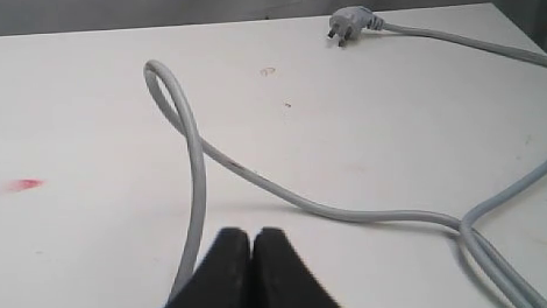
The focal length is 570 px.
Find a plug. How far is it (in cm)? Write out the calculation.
Location: (349, 25)
Edges: (327, 33), (374, 13)
Size in the image = sqrt((374 - 327)^2 + (33 - 13)^2) = 51 px
True size: about 5.7 cm
Distance = focal length * true size / size in the image = 570 * 5.7 / 51 = 63.7 cm
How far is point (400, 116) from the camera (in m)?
0.497
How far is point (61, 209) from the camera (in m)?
0.417
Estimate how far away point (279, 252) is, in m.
0.103
